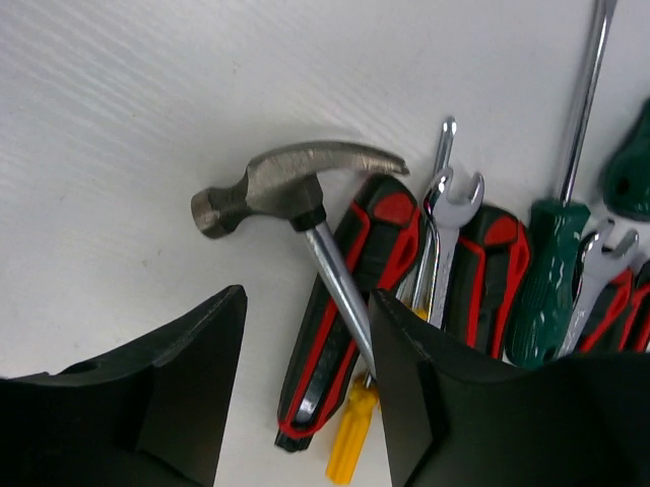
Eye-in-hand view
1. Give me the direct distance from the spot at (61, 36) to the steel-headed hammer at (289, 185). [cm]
9 centimeters
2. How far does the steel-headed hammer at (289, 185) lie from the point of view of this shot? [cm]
15 centimeters
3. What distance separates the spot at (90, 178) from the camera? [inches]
6 inches
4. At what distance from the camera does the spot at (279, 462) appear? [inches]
9 inches
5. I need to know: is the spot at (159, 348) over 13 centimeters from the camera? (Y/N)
N
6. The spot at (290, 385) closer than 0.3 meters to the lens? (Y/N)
Y
